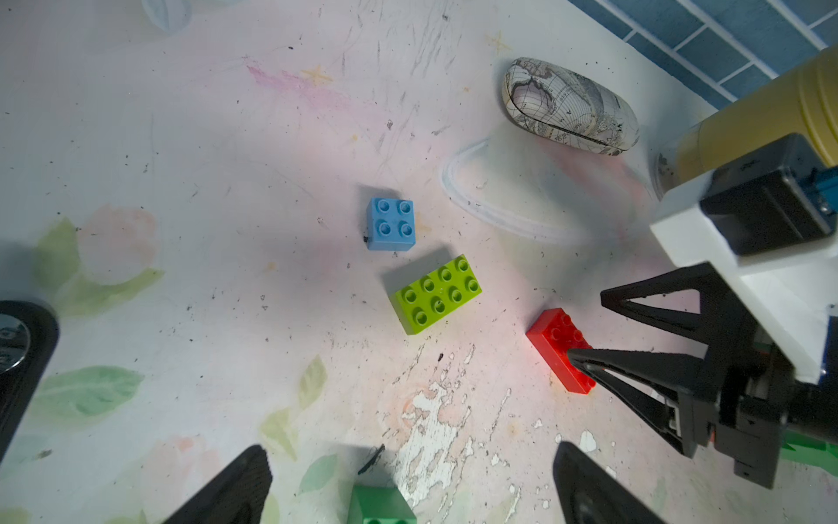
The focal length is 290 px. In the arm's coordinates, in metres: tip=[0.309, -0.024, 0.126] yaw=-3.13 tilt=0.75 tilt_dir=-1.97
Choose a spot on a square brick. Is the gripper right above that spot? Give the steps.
Square brick: at (391, 223)
Where the gripper would land: (352, 393)
Gap right in the picture ≈ 0.021 m
Gap up in the picture ≈ 0.113 m
Picture right, in the arm's axes = (cos(yaw), sin(yaw)) = (cos(-3.13), sin(-3.13)) = (-1.000, -0.012)
Picture up, in the arm's axes = (-sin(yaw), cos(yaw)) = (0.012, -1.000)
Move = gap right * picture right + gap up * picture up = 0.021 * (-1.000, -0.012) + 0.113 * (0.012, -1.000) = (-0.020, -0.113) m
Target = tip + move = (0.309, -0.024) + (-0.020, -0.113) = (0.289, -0.137) m
Distance to move = sqrt((-0.020)^2 + (-0.113)^2) = 0.115 m
Lined up (within 0.02 m)? 0.115 >= 0.02, so no
